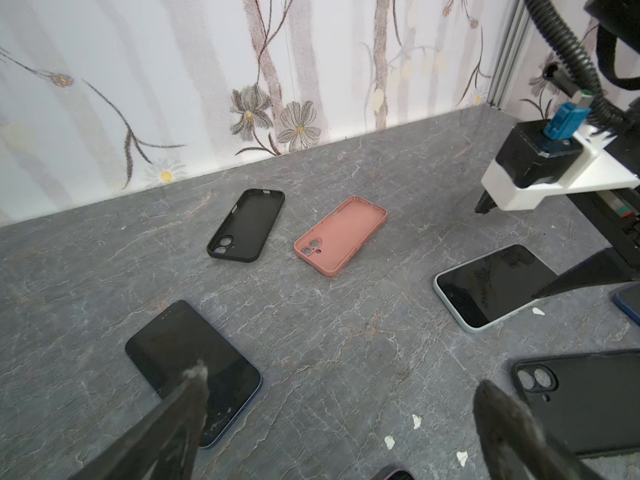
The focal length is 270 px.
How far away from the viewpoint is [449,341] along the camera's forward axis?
28.1 cm

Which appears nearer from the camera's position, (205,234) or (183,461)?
(183,461)

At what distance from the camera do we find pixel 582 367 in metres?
0.248

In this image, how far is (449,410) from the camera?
23.9 cm

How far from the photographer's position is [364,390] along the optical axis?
25.8 cm

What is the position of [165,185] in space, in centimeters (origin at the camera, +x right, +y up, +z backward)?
(-28.6, 9.5, -52.3)

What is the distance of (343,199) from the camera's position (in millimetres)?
459

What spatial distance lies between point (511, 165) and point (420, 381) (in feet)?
0.655

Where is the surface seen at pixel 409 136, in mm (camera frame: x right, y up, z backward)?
(206, 222, -599)

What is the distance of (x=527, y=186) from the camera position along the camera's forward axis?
156mm

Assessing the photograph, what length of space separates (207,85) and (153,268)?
32.0 cm

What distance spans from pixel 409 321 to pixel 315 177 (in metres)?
0.308

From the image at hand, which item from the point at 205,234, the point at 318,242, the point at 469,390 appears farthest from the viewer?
the point at 205,234

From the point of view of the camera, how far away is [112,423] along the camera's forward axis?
0.261 m

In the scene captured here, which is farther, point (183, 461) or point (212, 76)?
point (212, 76)

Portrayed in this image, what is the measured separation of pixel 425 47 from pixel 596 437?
0.703 meters

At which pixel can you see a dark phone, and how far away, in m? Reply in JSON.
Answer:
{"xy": [171, 345], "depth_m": 0.297}

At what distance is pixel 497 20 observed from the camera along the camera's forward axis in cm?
63.6
